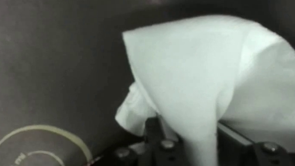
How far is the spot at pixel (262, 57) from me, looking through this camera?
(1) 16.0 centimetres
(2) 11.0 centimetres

(1)

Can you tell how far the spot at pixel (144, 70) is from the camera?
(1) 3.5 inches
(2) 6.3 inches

(2)

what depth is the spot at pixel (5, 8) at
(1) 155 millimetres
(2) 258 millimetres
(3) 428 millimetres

(1)

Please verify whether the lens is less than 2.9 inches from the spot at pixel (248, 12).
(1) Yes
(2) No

(2)

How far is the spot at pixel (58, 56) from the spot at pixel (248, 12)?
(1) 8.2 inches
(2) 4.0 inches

(2)

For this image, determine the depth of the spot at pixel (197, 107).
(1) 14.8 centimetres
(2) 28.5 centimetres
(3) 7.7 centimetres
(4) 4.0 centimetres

(1)

